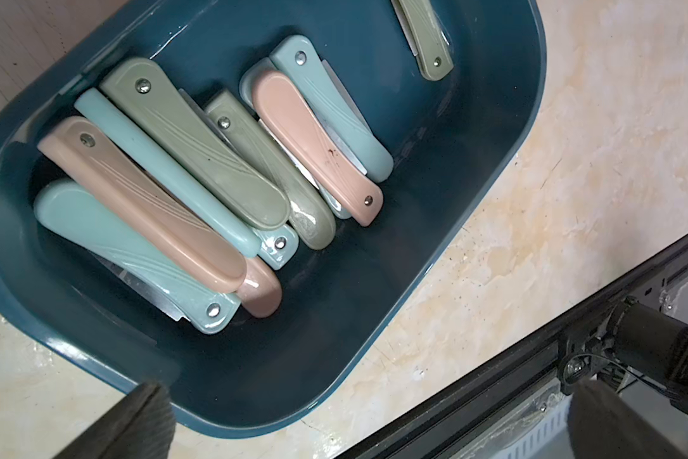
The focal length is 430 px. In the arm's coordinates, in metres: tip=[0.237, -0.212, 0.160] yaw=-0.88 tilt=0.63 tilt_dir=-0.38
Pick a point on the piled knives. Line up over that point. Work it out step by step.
Piled knives: pixel (211, 170)
Spot straight below the gripper: (224, 251)
Offset right in the image ≈ -0.003 m
Offset up in the image ≈ 0.034 m
Image right, in the arm's axes = (cos(yaw), sin(yaw)) = (cos(-0.88), sin(-0.88)) = (0.637, -0.771)
Image up, in the arm's axes = (-sin(yaw), cos(yaw)) = (0.771, 0.637)
Move = offset right * image right + offset up * image up = -0.003 * (0.637, -0.771) + 0.034 * (0.771, 0.637) = (0.024, 0.024) m
New position = tip + move = (0.237, -0.212) + (0.024, 0.024) = (0.261, -0.188) m
Distance to move = sqrt(0.024^2 + 0.024^2) = 0.034 m
Lined up already (within 0.02 m)? 0.034 >= 0.02, so no
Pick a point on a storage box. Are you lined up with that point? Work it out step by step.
Storage box: pixel (344, 329)
Spot straight below the gripper: (224, 251)
Offset right in the image ≈ 0.047 m
Offset up in the image ≈ -0.039 m
Image right, in the arm's axes = (cos(yaw), sin(yaw)) = (cos(-0.88), sin(-0.88)) = (0.637, -0.771)
Image up, in the arm's axes = (-sin(yaw), cos(yaw)) = (0.771, 0.637)
Move = offset right * image right + offset up * image up = 0.047 * (0.637, -0.771) + (-0.039) * (0.771, 0.637) = (0.000, -0.061) m
New position = tip + move = (0.237, -0.212) + (0.000, -0.061) = (0.237, -0.273) m
Distance to move = sqrt(0.000^2 + (-0.061)^2) = 0.061 m
Lined up (within 0.02 m)? 0.061 >= 0.02, so no
